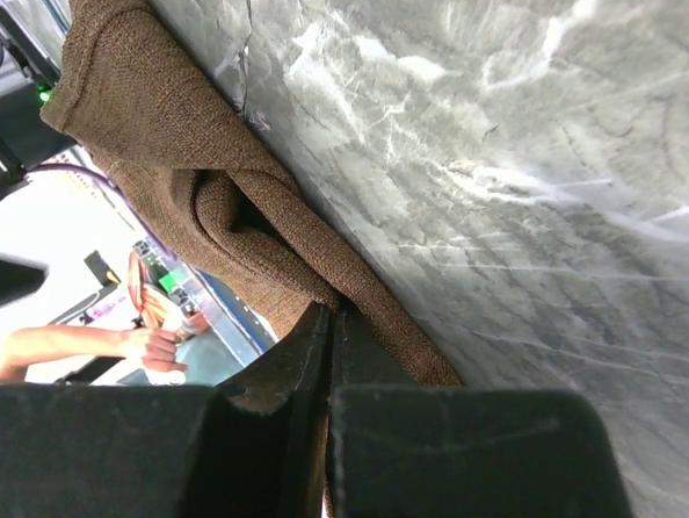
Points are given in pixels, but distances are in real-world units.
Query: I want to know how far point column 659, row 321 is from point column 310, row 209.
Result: ~8.9 centimeters
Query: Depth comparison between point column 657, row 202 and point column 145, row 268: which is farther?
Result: point column 145, row 268
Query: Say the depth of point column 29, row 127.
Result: Close to 39.8 centimeters.
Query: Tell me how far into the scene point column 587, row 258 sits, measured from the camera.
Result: Close to 6.6 centimeters.
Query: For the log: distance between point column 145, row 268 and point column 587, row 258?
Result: It comes to 105.4 centimeters.
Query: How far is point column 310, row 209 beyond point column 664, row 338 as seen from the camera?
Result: by 6.7 centimeters
